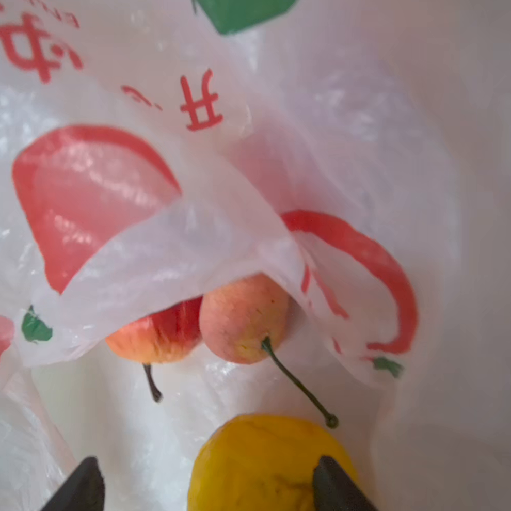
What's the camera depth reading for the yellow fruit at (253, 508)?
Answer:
10 cm
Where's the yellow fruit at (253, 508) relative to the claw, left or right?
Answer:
right
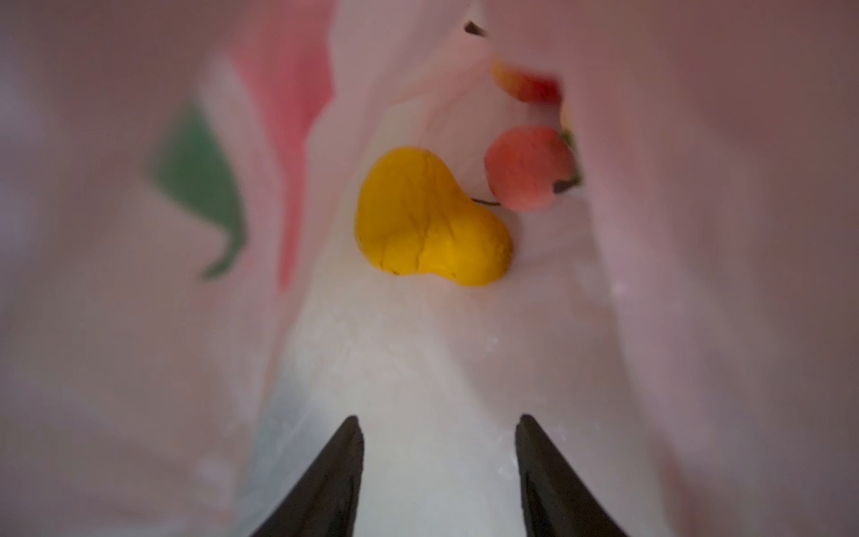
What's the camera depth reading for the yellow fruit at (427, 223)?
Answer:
15 cm
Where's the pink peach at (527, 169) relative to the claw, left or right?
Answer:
right
